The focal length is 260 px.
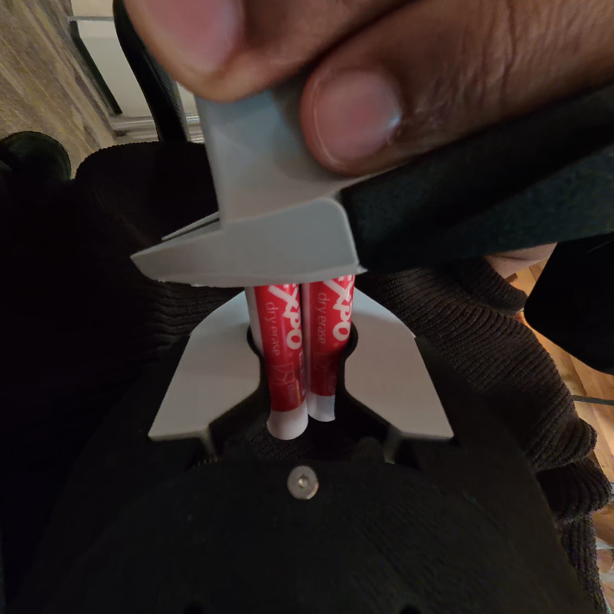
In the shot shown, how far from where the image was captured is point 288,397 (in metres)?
0.093

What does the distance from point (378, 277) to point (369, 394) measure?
16.1cm

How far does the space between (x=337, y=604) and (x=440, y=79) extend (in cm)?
7.3

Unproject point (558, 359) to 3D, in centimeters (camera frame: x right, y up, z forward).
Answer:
(246.7, -51.3, 252.6)

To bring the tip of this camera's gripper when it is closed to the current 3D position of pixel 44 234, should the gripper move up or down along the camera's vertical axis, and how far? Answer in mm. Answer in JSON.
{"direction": "up", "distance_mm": 32}

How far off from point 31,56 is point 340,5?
2355 millimetres

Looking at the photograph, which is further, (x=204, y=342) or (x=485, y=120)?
(x=204, y=342)

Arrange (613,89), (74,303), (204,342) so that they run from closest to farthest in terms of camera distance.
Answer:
(613,89)
(204,342)
(74,303)

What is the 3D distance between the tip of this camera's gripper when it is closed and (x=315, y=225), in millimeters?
103

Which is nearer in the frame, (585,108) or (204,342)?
(585,108)

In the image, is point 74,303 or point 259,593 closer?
point 259,593

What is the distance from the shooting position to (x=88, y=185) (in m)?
0.170

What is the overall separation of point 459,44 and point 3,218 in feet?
0.689

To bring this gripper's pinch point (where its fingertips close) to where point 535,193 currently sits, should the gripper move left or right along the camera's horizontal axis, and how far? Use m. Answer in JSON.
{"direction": "right", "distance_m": 0.031}

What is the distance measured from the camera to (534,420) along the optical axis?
7.33 inches

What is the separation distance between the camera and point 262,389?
0.074 m

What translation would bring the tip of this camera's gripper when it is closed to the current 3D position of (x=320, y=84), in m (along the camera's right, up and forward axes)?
(0.003, 0.021, -0.110)

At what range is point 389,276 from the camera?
0.222 m

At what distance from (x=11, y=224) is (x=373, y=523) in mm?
211

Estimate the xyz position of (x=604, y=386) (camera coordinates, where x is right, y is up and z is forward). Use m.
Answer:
(2.558, -0.680, 2.212)

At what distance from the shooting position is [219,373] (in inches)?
3.07

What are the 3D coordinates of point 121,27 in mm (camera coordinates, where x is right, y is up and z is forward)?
(-136, 204, 188)

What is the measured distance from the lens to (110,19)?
1.899 meters

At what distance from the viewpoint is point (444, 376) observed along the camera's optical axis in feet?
0.255

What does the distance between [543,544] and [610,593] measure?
3.679m

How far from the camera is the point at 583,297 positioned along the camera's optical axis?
0.097 meters

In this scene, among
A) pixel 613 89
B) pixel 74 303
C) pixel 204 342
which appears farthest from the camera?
pixel 74 303
